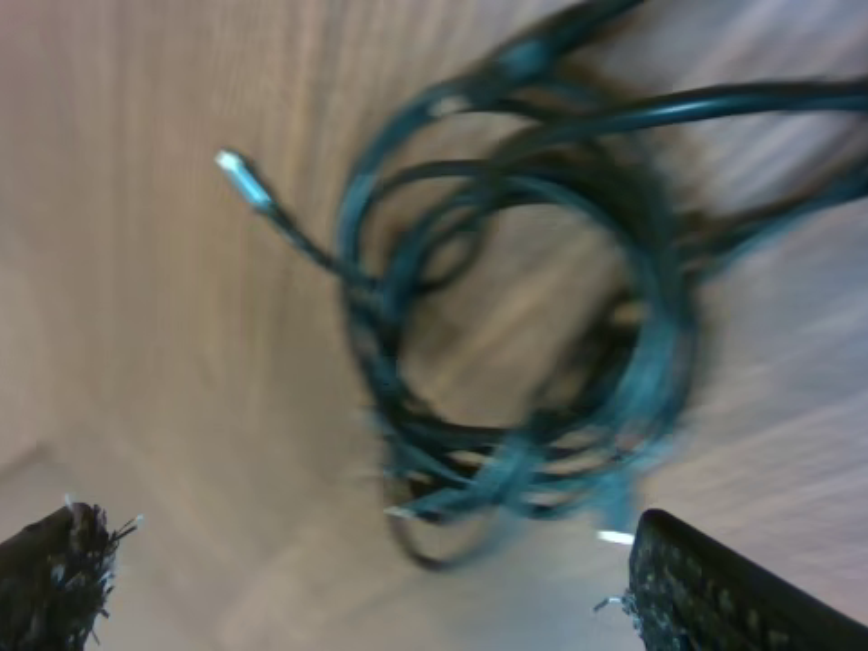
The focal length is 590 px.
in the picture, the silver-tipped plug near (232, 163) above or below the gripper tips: Above.
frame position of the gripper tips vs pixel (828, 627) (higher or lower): Higher.
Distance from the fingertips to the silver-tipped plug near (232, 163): 21.3 centimeters.
